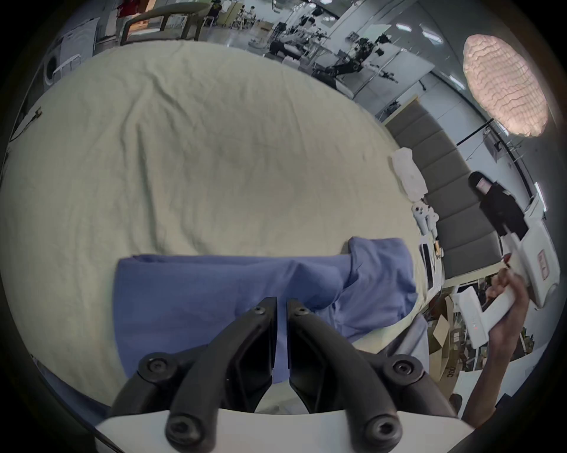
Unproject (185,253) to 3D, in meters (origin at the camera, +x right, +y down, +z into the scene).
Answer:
(-0.098, 0.027, 0.147)

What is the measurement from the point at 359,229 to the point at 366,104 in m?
3.27

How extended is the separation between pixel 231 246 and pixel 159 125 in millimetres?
215

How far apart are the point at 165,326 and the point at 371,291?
25.6 centimetres

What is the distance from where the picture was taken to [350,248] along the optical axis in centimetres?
24.6

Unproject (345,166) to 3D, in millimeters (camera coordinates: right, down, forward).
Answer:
(144, -142, 359)

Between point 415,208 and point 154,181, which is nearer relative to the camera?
point 154,181

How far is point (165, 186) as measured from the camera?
0.16 meters

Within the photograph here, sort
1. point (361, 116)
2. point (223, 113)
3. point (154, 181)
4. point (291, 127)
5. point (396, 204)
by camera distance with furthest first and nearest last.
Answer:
point (361, 116), point (396, 204), point (291, 127), point (223, 113), point (154, 181)

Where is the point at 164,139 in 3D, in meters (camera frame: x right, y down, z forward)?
(-0.165, -0.121, 0.172)

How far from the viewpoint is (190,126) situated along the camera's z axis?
0.20 meters

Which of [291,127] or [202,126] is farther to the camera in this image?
[291,127]

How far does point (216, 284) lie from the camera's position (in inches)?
5.44

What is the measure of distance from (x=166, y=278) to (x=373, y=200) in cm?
41.8

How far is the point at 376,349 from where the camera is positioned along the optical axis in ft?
0.70

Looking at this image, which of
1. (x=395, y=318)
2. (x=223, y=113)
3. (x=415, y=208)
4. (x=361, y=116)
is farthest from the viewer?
(x=361, y=116)

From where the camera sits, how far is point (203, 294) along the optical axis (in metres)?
0.13

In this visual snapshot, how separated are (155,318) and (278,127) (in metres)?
0.35

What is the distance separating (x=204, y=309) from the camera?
0.13 m

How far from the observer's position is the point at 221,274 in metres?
0.14

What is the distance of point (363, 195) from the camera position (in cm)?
34.8

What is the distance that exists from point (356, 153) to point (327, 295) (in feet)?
1.37

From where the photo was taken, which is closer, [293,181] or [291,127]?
[293,181]
